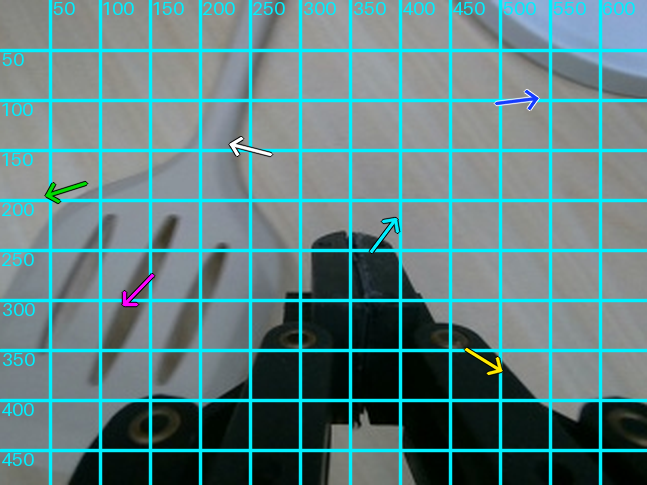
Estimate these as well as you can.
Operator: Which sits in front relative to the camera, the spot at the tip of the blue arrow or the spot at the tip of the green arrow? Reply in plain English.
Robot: Of the two, the spot at the tip of the blue arrow and the spot at the tip of the green arrow, the one nearest the camera is the spot at the tip of the green arrow.
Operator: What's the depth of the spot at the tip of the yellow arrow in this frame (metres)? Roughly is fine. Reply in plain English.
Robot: Relative to the camera, the spot at the tip of the yellow arrow sits at a depth of 0.06 m.
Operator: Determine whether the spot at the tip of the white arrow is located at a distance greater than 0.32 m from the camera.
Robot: no
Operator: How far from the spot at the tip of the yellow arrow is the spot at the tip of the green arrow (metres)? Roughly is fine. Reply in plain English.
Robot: The estimated distance from the spot at the tip of the yellow arrow to the spot at the tip of the green arrow is 0.17 m.
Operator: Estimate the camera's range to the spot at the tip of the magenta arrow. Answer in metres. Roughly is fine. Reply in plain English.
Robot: From the viewpoint of this photo, the spot at the tip of the magenta arrow is 0.16 m away.
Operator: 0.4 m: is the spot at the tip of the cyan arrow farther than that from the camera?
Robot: no
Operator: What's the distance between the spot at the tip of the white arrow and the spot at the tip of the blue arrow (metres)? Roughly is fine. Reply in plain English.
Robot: The estimated distance from the spot at the tip of the blue arrow to the spot at the tip of the white arrow is 0.13 m.
